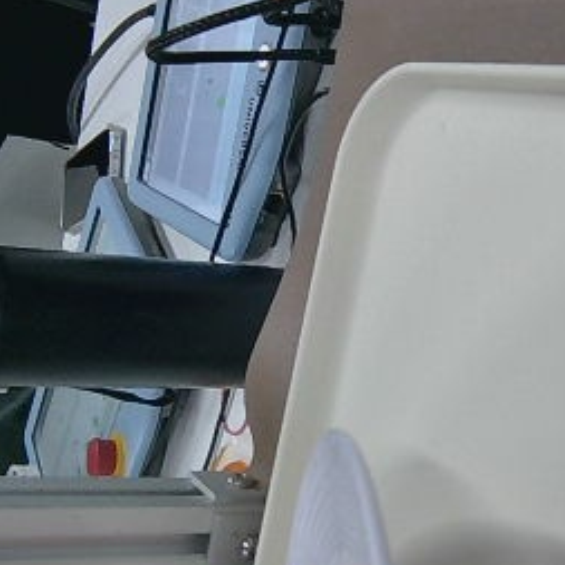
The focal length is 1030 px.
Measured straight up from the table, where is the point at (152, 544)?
about 4.0 cm
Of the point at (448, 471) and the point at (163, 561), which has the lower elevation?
the point at (448, 471)
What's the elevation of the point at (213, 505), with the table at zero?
about 2.0 cm
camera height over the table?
about 18.5 cm
